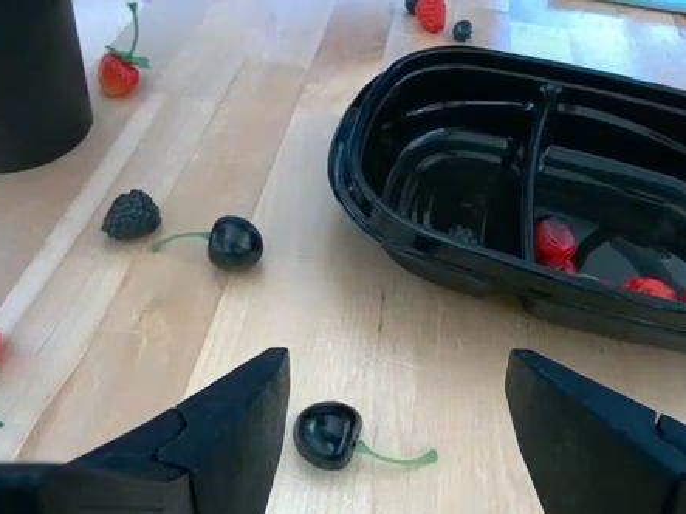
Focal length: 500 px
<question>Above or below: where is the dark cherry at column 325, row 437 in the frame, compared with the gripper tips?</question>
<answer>In the frame, the dark cherry at column 325, row 437 is below the gripper tips.</answer>
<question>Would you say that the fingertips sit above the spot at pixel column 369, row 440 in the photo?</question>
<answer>Yes.</answer>
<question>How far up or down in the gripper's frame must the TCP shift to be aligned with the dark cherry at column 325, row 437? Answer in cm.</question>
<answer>Shift 5.7 cm down.</answer>
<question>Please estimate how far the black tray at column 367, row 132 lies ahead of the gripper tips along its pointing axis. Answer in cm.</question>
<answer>About 15.6 cm, forward only.</answer>
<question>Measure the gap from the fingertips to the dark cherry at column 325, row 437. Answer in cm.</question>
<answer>It's 8.0 cm.</answer>
